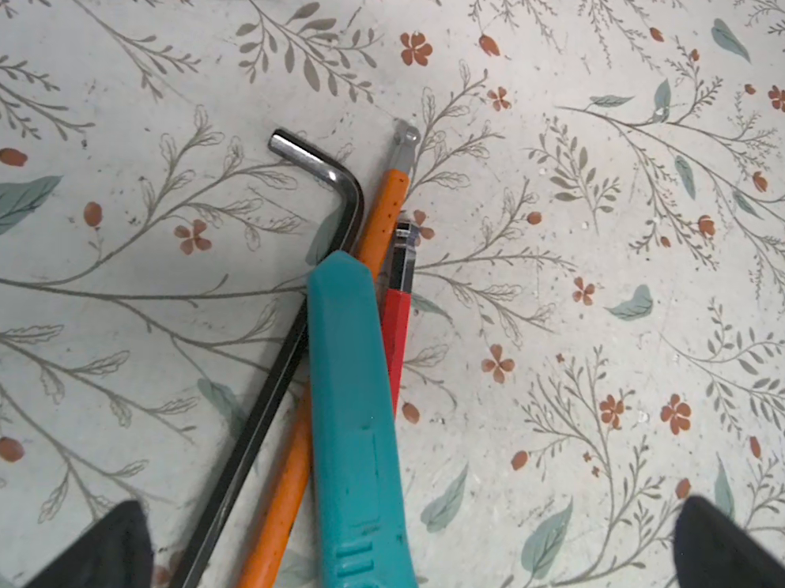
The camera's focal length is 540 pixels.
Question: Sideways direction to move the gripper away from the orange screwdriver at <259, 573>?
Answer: right

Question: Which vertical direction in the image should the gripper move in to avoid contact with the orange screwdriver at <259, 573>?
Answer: up

